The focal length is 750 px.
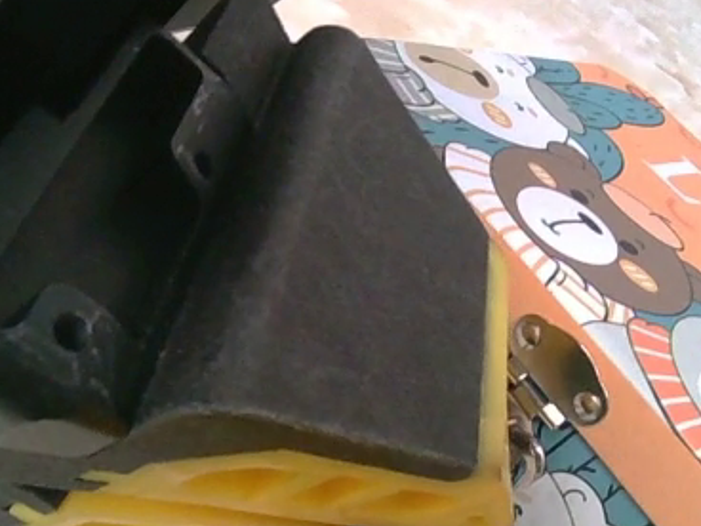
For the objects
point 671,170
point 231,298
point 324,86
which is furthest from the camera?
point 671,170

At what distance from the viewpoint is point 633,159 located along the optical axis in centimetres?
19.0

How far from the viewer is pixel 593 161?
179 mm

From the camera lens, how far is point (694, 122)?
386mm

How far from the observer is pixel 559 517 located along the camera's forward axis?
0.131m

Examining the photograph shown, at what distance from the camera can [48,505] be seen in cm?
7.4

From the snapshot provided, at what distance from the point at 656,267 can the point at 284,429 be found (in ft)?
0.386

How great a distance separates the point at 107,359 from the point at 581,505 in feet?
0.326

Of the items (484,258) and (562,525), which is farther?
(562,525)

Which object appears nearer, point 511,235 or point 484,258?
point 484,258

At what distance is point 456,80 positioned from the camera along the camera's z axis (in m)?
0.181

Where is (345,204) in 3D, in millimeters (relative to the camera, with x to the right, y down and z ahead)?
(-1, -6, 77)

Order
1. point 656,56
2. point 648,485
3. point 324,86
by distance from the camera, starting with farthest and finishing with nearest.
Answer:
point 656,56 > point 648,485 > point 324,86

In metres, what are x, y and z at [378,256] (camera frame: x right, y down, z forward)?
(0.003, -0.001, 0.078)

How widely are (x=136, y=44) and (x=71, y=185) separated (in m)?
0.016

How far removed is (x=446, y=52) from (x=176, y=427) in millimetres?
154

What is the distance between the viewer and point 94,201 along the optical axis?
0.214 ft

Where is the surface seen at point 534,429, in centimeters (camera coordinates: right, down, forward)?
(3.3, 3.0, 13.2)

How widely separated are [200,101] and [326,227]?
0.018 meters

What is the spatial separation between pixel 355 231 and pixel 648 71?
0.382 m

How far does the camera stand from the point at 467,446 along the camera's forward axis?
7.6 cm

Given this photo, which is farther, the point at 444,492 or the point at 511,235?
the point at 511,235

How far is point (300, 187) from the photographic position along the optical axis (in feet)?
0.240
